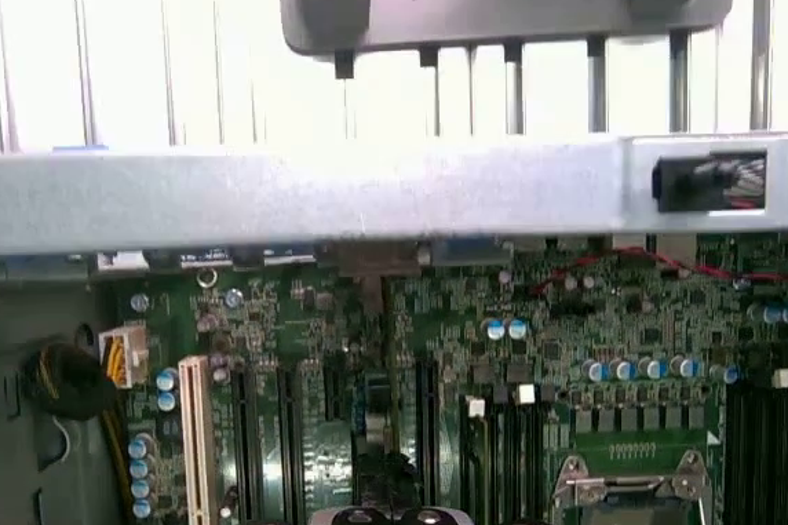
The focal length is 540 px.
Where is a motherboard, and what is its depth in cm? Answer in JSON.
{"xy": [542, 378], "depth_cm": 24.4}
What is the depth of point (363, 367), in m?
0.242
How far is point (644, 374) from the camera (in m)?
0.243
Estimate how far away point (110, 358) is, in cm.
21.1
